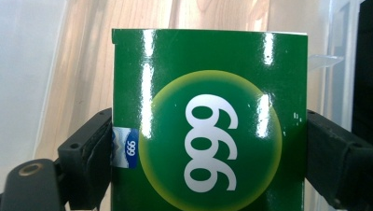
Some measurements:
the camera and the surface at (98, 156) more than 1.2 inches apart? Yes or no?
yes
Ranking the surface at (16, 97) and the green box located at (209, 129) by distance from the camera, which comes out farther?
the surface at (16, 97)
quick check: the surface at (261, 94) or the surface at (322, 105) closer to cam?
the surface at (261, 94)
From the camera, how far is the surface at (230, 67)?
3.0 inches
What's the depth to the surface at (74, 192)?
2.6 inches
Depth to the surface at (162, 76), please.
3.0 inches
